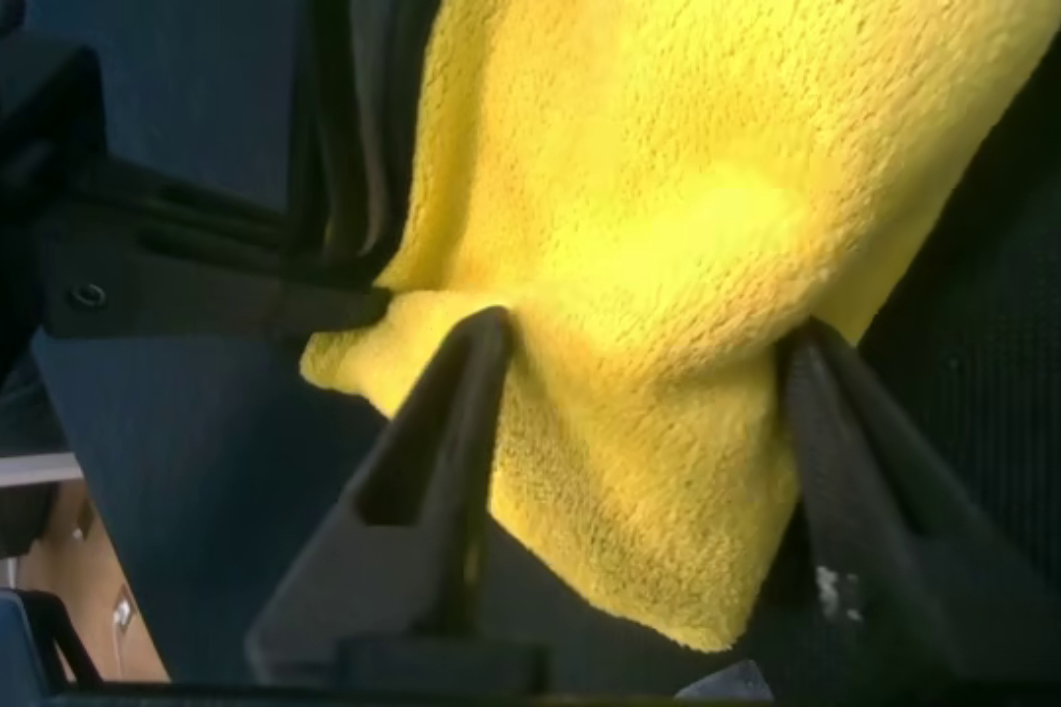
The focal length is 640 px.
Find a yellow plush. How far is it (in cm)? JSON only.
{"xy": [688, 256], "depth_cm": 12.2}
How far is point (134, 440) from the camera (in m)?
0.303
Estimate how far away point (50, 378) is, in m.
0.363
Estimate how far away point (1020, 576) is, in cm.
8.1
